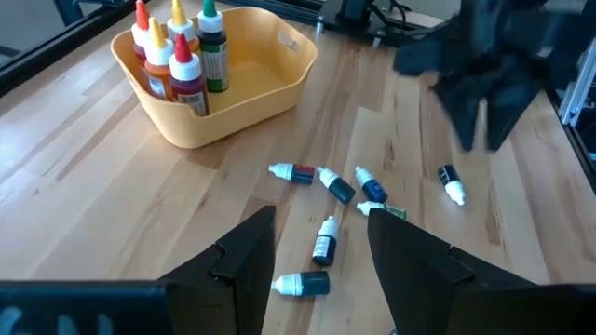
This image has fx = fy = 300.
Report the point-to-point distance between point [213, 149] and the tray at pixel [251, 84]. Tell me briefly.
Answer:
Point [213, 149] and the tray at pixel [251, 84] are 0.129 meters apart.
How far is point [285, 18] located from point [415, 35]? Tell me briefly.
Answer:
distance from point [285, 18] to point [415, 35] is roughly 0.249 meters
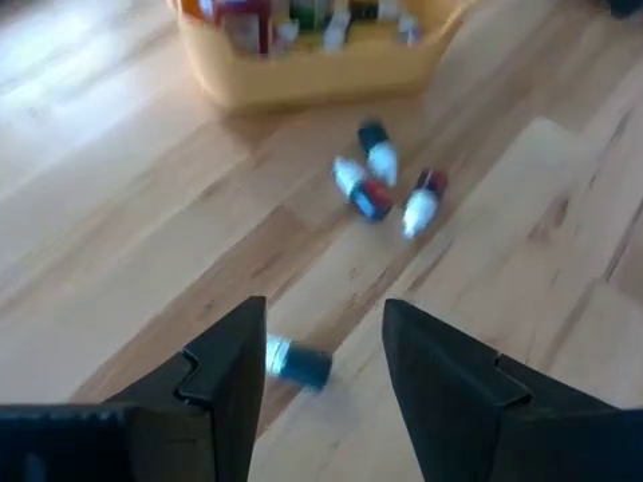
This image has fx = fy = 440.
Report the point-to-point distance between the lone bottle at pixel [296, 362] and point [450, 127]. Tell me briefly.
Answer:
The lone bottle at pixel [296, 362] and point [450, 127] are 0.216 meters apart.
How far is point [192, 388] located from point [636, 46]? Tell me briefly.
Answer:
distance from point [192, 388] to point [636, 46] is roughly 0.492 meters
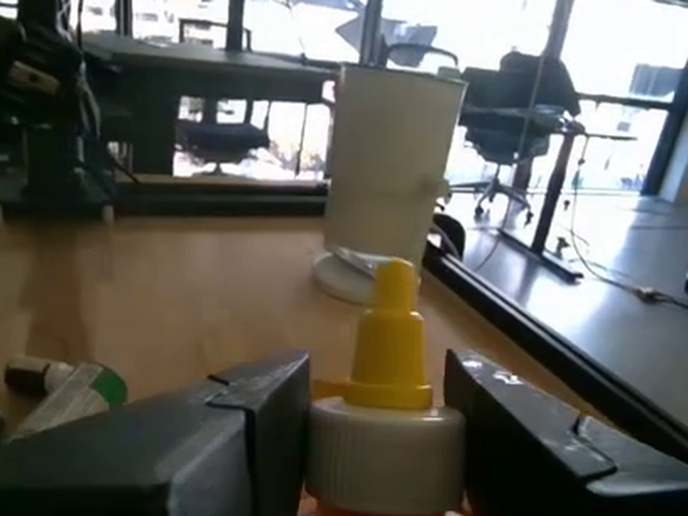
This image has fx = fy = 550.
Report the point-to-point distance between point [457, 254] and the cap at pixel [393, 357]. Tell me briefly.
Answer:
Point [457, 254] and the cap at pixel [393, 357] are 0.526 meters apart.
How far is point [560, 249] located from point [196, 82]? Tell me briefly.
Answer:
distance from point [560, 249] to point [196, 82] is roughly 2.942 meters
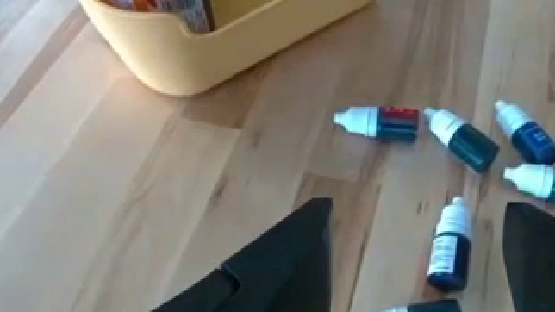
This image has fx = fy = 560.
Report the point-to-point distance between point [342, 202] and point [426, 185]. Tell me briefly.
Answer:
Point [342, 202] and point [426, 185] are 0.049 meters apart.
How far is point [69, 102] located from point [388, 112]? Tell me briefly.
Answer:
distance from point [69, 102] to point [388, 112] is roughly 0.197 meters
